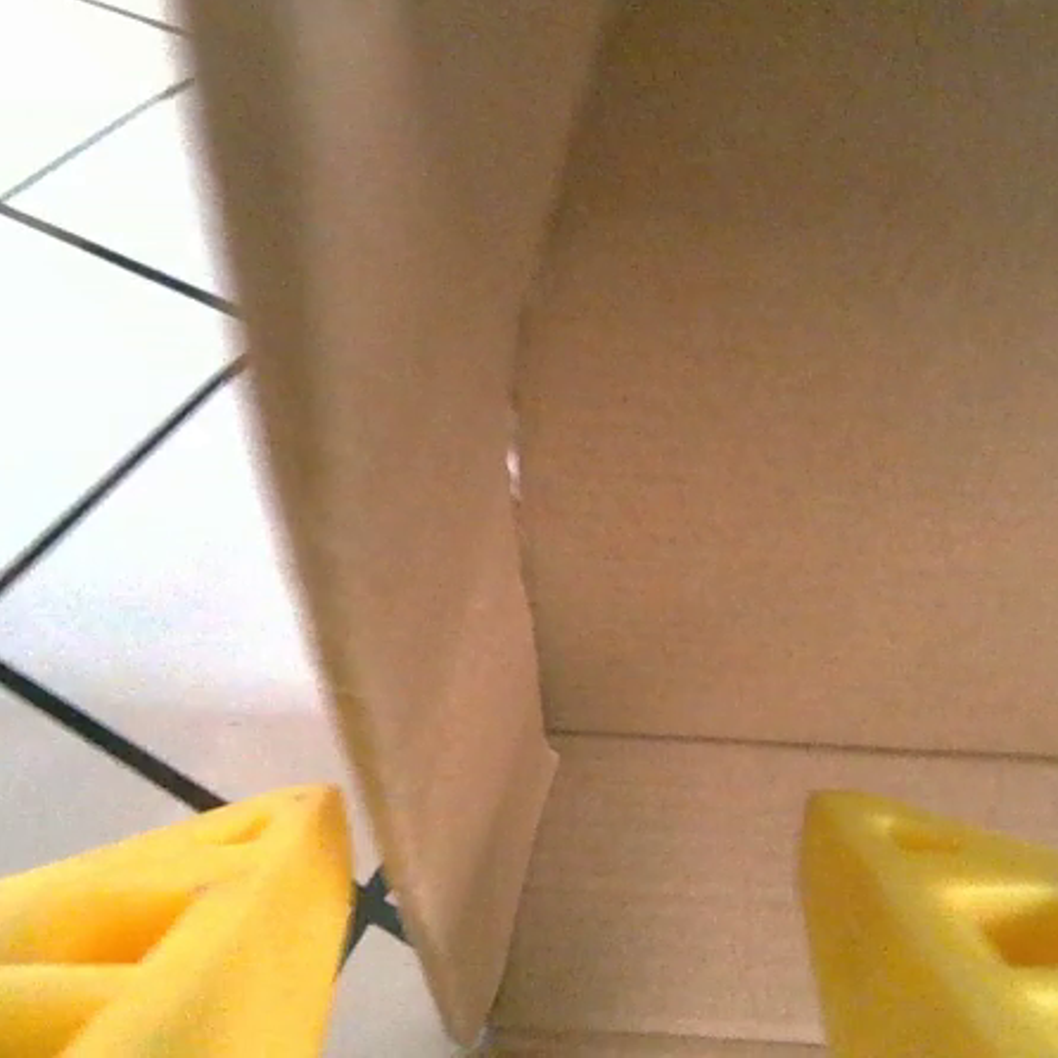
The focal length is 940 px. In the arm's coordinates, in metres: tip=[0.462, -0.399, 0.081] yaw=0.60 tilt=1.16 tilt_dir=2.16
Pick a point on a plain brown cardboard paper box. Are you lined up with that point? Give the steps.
Plain brown cardboard paper box: pixel (878, 304)
Going straight down, the gripper lands at: (563, 988)
Offset right in the picture ≈ 0.032 m
Offset up in the picture ≈ 0.043 m
Picture right, in the arm's axes = (cos(yaw), sin(yaw)) = (cos(0.60), sin(0.60)) = (0.825, 0.565)
Picture up, in the arm's axes = (-sin(yaw), cos(yaw)) = (-0.565, 0.825)
Move = offset right * picture right + offset up * picture up = 0.032 * (0.825, 0.565) + 0.043 * (-0.565, 0.825) = (0.002, 0.054) m
Target = tip + move = (0.462, -0.399) + (0.002, 0.054) = (0.464, -0.345) m
Distance to move = sqrt(0.002^2 + 0.054^2) = 0.054 m
Lined up (within 0.02 m)? 0.054 >= 0.02, so no
